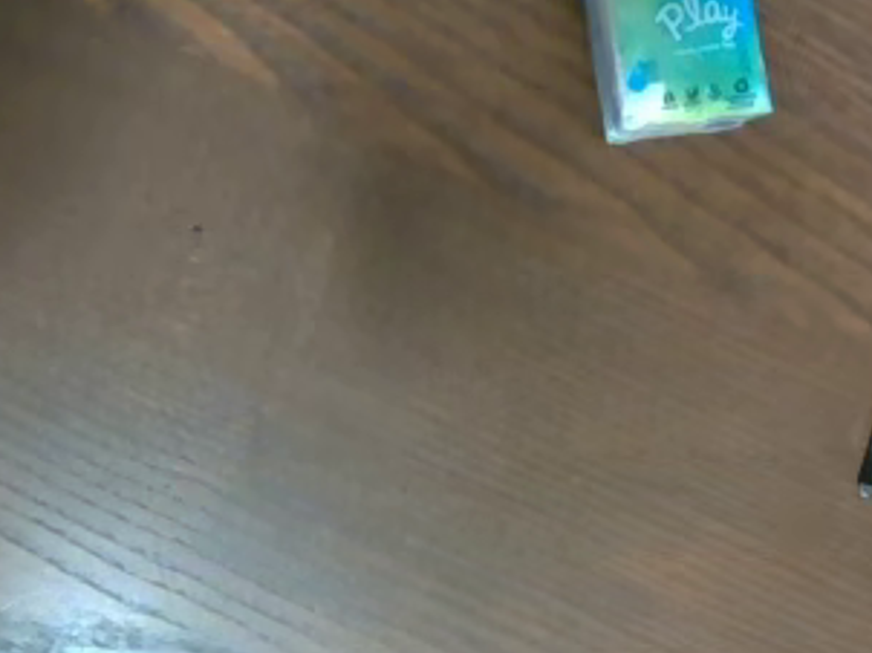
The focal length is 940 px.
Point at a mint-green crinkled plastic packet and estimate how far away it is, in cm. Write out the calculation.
Pixel: (674, 30)
Opposite edges: (591, 28), (751, 3)
Span in pixels = √((751 - 591)² + (28 - 3)²) = 162 px
Actual span ≈ 5.1 cm
Depth = focal length × actual span / span in pixels = 940 × 5.1 / 162 = 29.6 cm
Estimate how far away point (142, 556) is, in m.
0.316
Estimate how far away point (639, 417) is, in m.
0.334
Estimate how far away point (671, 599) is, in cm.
33.8
